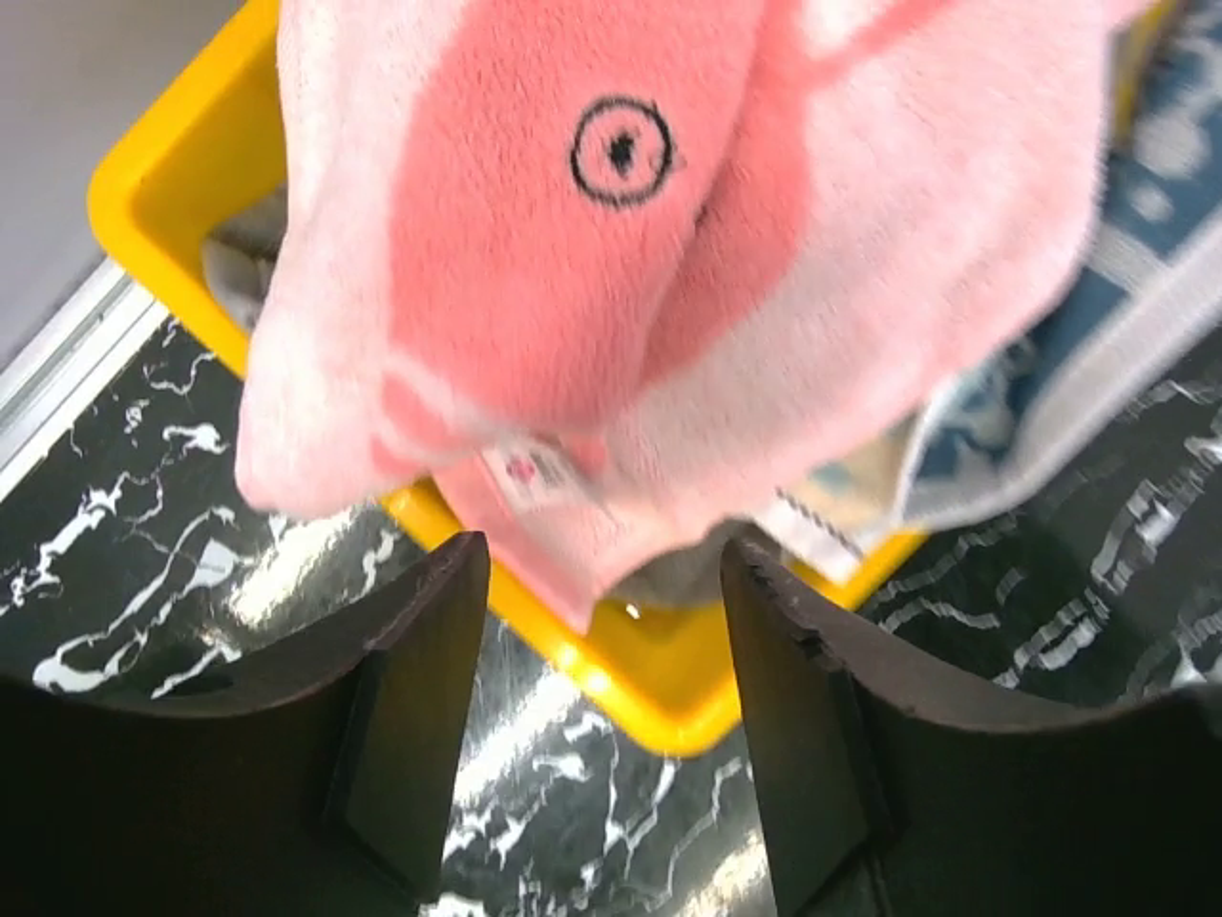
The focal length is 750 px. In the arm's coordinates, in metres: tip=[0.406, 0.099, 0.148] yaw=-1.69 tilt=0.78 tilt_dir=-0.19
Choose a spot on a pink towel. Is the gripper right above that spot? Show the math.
Pink towel: at (613, 167)
Where the gripper would land: (590, 505)
Gap right in the picture: about 0.002 m
Gap up in the picture: about 0.079 m
Picture right, in the arm's axes = (cos(yaw), sin(yaw)) = (cos(-1.69), sin(-1.69)) = (-0.119, -0.993)
Picture up, in the arm's axes = (-sin(yaw), cos(yaw)) = (0.993, -0.119)
Move = gap right * picture right + gap up * picture up = 0.002 * (-0.119, -0.993) + 0.079 * (0.993, -0.119) = (0.078, -0.011) m
Target = tip + move = (0.406, 0.099) + (0.078, -0.011) = (0.484, 0.088) m
Distance to move = sqrt(0.078^2 + (-0.011)^2) = 0.079 m
Lined up (within 0.02 m)? 0.079 >= 0.02, so no
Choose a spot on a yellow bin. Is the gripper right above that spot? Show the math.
Yellow bin: at (201, 157)
Where the gripper would land: (590, 505)
Gap right in the picture: about -0.113 m
Gap up in the picture: about 0.100 m
Picture right, in the arm's axes = (cos(yaw), sin(yaw)) = (cos(-1.69), sin(-1.69)) = (-0.119, -0.993)
Picture up, in the arm's axes = (-sin(yaw), cos(yaw)) = (0.993, -0.119)
Move = gap right * picture right + gap up * picture up = -0.113 * (-0.119, -0.993) + 0.100 * (0.993, -0.119) = (0.113, 0.100) m
Target = tip + move = (0.406, 0.099) + (0.113, 0.100) = (0.519, 0.199) m
Distance to move = sqrt(0.113^2 + 0.100^2) = 0.151 m
Lined up (within 0.02 m)? 0.151 >= 0.02, so no
